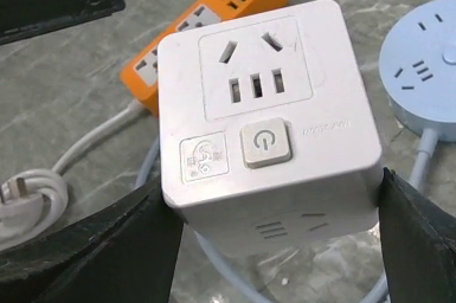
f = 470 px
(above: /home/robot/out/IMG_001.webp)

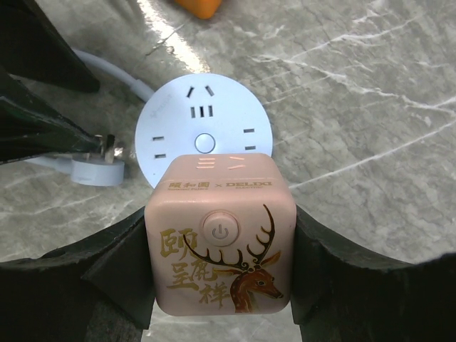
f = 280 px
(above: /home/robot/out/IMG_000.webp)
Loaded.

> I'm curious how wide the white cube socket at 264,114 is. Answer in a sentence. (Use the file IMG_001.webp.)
I'd say 5.8 centimetres.
